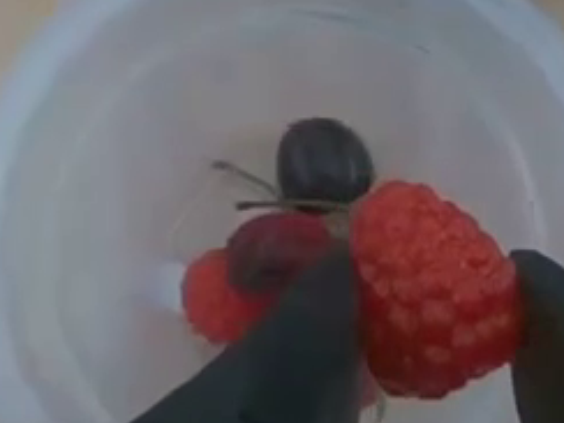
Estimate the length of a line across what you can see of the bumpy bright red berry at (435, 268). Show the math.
Real size ~ 2.7 cm
Edge pixels: (427, 186), (448, 390)
Size in the image = sqrt((448 - 427)**2 + (390 - 186)**2) = 205 px
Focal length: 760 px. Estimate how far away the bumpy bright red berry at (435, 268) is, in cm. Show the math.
Distance = focal length * real size / size in the image = 760 * 2.7 / 205 = 10.0 cm
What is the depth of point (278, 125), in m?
0.19
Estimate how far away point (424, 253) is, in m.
0.10
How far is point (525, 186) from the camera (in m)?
0.14
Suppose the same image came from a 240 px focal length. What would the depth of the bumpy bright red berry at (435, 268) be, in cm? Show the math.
Distance = focal length * real size / size in the image = 240 * 2.7 / 205 = 3.2 cm
